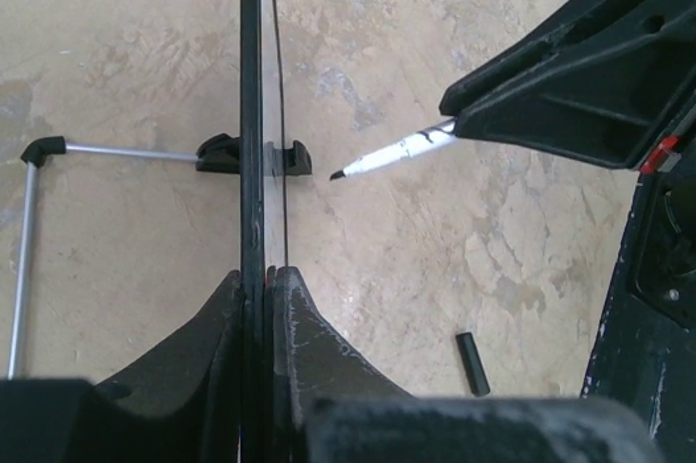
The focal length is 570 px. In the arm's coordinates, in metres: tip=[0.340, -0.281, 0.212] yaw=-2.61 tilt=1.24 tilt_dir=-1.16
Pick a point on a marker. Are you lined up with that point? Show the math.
Marker: at (433, 139)
Going straight down, the gripper lands at: (168, 346)
Error right in the picture: about 0.086 m
Error up in the picture: about 0.076 m
Picture right, in the arm's axes = (cos(yaw), sin(yaw)) = (cos(-2.61), sin(-2.61)) = (-0.862, -0.507)
Picture up, in the arm's axes = (-sin(yaw), cos(yaw)) = (0.507, -0.862)
Move = error right * picture right + error up * picture up = 0.086 * (-0.862, -0.507) + 0.076 * (0.507, -0.862) = (-0.036, -0.109) m
Target = tip + move = (0.340, -0.281) + (-0.036, -0.109) = (0.304, -0.390) m
Distance to move = sqrt((-0.036)^2 + (-0.109)^2) = 0.115 m
Lined up (within 0.02 m)? 0.115 >= 0.02, so no
